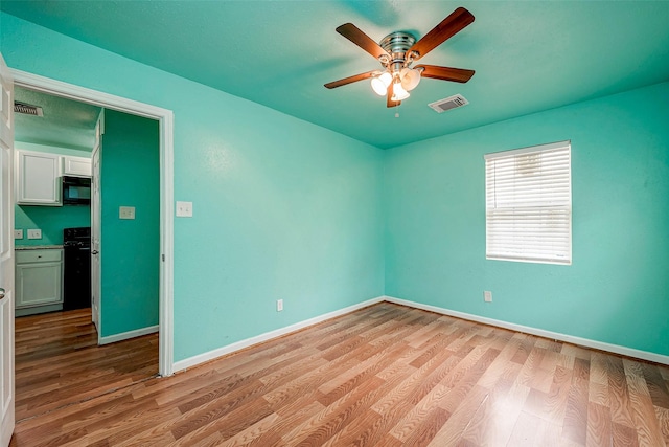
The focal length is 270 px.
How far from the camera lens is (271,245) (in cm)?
295

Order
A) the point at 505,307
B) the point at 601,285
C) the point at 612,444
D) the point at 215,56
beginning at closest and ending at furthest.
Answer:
the point at 612,444, the point at 215,56, the point at 601,285, the point at 505,307

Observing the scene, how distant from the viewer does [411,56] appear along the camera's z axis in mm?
1734

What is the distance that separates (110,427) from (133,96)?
2244 millimetres

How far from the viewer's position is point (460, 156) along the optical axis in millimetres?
3566

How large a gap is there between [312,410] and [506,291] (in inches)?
103

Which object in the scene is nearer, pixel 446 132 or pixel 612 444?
pixel 612 444

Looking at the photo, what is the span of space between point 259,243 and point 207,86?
1.54m

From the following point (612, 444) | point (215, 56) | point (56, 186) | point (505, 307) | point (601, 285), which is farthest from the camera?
point (56, 186)

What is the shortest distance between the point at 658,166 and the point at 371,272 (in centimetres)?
317

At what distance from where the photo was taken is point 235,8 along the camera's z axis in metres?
1.59

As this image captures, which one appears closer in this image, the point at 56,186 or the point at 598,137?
the point at 598,137

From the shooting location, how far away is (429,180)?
12.7 feet

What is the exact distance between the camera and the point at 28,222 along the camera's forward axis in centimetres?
409

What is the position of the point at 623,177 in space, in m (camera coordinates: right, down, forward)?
(2.71, -0.43, 2.55)

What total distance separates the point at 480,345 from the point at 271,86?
3230mm

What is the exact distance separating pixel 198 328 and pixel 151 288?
3.95 feet

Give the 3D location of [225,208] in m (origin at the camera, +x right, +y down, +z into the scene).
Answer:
(-1.04, -0.14, 2.59)

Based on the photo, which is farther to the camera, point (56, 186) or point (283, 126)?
point (56, 186)

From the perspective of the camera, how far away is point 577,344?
2756 mm

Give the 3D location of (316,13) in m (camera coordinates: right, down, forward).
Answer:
(-0.11, -1.24, 1.61)

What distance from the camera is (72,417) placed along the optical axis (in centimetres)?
172

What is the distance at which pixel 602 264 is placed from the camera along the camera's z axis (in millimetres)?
2637
